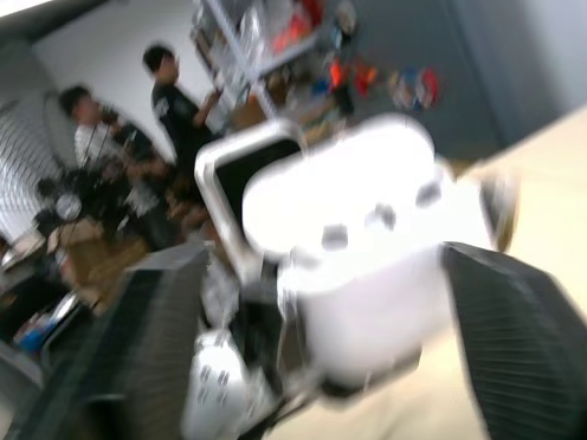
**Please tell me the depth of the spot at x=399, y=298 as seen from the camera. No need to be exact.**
About 4 in

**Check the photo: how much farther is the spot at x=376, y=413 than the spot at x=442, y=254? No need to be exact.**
About 10 in

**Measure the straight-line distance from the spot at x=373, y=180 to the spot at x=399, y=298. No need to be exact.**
About 1 in

